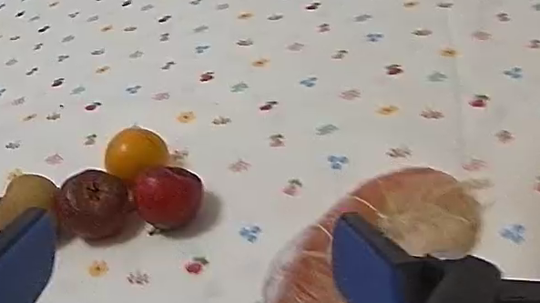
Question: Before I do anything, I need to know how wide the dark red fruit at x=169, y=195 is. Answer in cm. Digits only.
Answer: 2.4

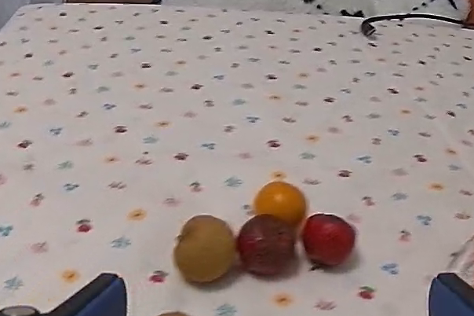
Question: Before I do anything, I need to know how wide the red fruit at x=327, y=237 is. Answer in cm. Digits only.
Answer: 2.3

